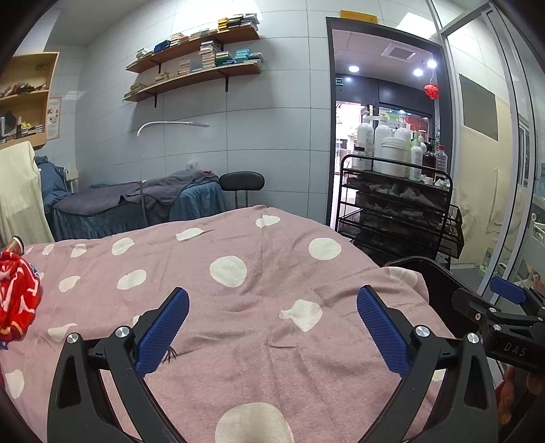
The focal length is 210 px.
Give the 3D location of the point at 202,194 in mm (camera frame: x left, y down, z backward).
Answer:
(398, -193, -1112)

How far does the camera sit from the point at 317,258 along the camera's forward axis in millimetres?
383

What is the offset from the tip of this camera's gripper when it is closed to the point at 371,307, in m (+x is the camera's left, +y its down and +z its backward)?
(-0.048, 0.004, 0.042)

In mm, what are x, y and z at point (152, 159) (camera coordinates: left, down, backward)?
(1059, -602, -1545)

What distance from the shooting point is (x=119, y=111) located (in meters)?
1.412

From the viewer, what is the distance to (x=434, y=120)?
10.726 feet

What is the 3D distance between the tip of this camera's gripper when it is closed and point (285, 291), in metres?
0.236

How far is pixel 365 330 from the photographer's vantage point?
0.201 meters

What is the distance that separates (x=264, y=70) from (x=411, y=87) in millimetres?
4272

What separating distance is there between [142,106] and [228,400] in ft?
6.870

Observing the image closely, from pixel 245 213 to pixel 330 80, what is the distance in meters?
1.198

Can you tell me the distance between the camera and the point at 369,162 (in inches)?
33.44

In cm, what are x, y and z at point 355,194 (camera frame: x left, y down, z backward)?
(-35.4, -14.6, -84.5)

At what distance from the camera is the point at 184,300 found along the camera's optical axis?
10.0cm

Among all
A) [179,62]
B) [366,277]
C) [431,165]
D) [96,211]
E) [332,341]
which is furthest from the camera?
[179,62]

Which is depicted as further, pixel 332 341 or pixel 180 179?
pixel 180 179

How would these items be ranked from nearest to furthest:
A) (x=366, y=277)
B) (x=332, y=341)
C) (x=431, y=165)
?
1. (x=332, y=341)
2. (x=366, y=277)
3. (x=431, y=165)

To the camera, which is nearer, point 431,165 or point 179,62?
point 431,165

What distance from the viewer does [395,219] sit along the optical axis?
71.8cm

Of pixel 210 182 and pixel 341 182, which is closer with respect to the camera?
pixel 341 182

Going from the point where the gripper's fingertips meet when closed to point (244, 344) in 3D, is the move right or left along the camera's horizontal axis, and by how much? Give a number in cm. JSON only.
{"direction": "left", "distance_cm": 3.1}

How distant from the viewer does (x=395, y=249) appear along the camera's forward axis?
75.8 centimetres

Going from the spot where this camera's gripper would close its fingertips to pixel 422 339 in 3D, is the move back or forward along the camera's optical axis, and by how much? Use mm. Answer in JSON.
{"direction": "back", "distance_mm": 76}

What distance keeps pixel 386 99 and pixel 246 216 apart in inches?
185.49

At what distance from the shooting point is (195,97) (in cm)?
129.8

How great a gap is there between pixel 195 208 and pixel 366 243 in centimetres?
85.7

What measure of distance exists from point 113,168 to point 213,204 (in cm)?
143.6
